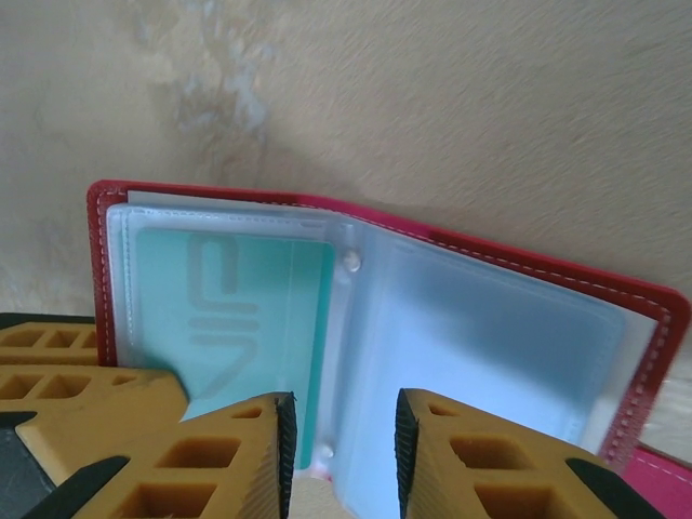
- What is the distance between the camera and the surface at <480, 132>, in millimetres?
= 102
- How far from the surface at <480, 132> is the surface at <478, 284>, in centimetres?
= 3.8
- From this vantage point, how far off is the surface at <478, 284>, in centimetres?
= 10.8
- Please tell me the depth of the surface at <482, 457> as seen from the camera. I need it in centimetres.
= 7.2
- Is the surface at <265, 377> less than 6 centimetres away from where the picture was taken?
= No.
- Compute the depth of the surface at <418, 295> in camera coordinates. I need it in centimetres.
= 11.7
